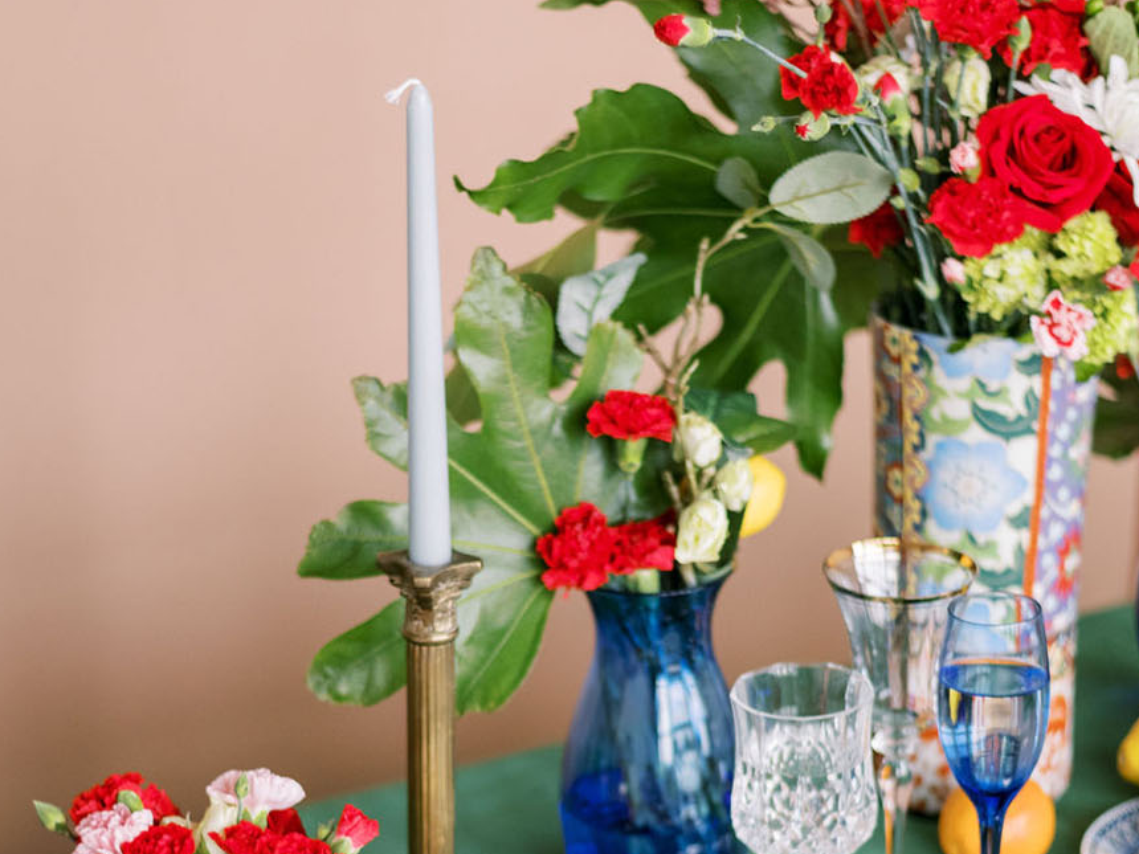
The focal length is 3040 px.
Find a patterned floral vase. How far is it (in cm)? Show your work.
Position in the image: (988, 490)
Edges: (960, 343), (1052, 796)
Size in pixels = √((1052 − 960)² + (796 − 343)²) = 462 px
True size ≈ 27.4 cm
Depth = focal length × true size / size in pixels = 3040 × 27.4 / 462 = 180.3 cm
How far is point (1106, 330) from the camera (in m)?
1.687
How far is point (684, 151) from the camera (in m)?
1.806
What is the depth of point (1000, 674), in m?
1.581
